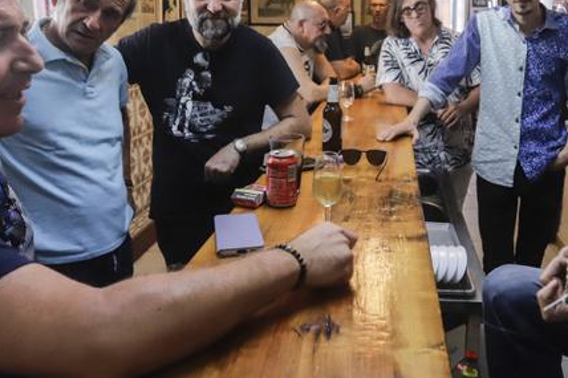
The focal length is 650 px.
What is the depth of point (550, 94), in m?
2.38
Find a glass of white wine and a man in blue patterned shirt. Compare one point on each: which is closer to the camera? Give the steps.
Glass of white wine: at (327, 182), depth ≈ 150.5 cm
Man in blue patterned shirt: at (516, 108), depth ≈ 238.8 cm
Compare the depths: 150.5 < 238.8
Closer: glass of white wine
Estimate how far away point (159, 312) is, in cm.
95.6
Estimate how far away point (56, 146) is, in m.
1.60
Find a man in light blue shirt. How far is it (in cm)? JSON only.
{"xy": [77, 127], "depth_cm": 164.9}
